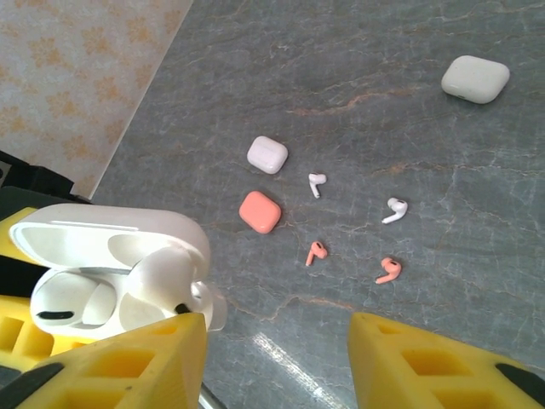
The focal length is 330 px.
> Is the gripper's fingertip position past the small white case @ 268,153 after moving 30 in forward?
yes
> With the gripper not moving, is it right or left that the salmon case @ 260,212 must go in the image to align with it?
right
> To open up space between the gripper and the small white case @ 268,153, which way should the gripper move sideways?
right
> Would the fingertips overshoot the level of the salmon case @ 260,212 were the gripper moved 28 in forward along its axis?
yes
